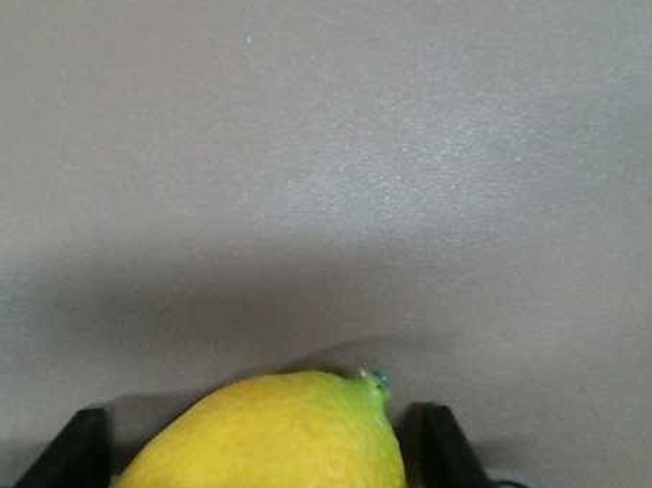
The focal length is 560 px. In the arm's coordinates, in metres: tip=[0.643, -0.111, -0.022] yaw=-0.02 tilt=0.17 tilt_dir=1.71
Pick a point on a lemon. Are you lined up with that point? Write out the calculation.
Lemon: at (271, 472)
Spot straight below the gripper: (266, 418)
Gap right in the image ~ 0.006 m
Gap up in the image ~ 0.006 m (as if seen from straight overhead; perspective puts the point's pixel below the landing spot)
Image right, in the arm's axes = (cos(yaw), sin(yaw)) = (cos(-0.02), sin(-0.02)) = (1.000, -0.020)
Image up, in the arm's axes = (-sin(yaw), cos(yaw)) = (0.020, 1.000)
Move = gap right * image right + gap up * image up = 0.006 * (1.000, -0.020) + 0.006 * (0.020, 1.000) = (0.006, 0.006) m
Target = tip + move = (0.643, -0.111) + (0.006, 0.006) = (0.649, -0.105) m
Distance to move = sqrt(0.006**2 + 0.006**2) = 0.008 m
Lined up (within 0.02 m)? 0.008 < 0.02, so yes
